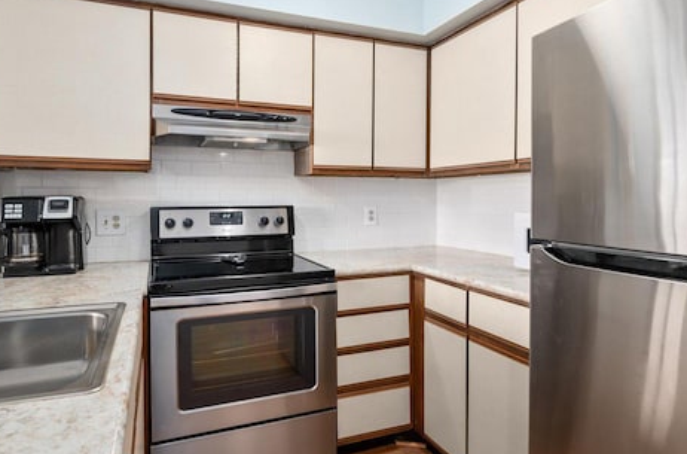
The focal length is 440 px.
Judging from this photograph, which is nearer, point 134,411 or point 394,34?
point 134,411

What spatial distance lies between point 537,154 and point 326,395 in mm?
1370

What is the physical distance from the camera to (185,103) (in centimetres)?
199

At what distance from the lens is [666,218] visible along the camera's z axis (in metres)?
0.93

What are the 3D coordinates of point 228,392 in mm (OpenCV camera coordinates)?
(-485, 683, 1822)

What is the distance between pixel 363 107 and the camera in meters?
2.39

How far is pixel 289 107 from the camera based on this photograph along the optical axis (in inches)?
86.6

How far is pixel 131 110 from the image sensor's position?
190 cm

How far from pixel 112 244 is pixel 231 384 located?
98 cm

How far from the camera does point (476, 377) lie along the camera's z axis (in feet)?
6.09

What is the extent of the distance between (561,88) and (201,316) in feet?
4.77

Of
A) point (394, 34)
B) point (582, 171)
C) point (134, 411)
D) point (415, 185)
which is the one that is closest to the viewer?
point (134, 411)

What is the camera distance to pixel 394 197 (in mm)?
2868

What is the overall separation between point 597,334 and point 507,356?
0.66 meters

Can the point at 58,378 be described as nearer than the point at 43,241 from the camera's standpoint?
Yes

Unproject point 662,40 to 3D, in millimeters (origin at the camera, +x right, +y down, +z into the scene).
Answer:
(640, -377, 916)

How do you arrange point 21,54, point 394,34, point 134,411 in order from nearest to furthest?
point 134,411
point 21,54
point 394,34

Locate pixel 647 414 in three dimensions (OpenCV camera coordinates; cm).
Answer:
(64, 39, 99)

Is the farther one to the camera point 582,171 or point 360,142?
point 360,142

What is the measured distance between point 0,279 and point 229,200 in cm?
109

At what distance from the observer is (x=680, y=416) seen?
928mm

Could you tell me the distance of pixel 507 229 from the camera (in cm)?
244

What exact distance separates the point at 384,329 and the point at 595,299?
120cm
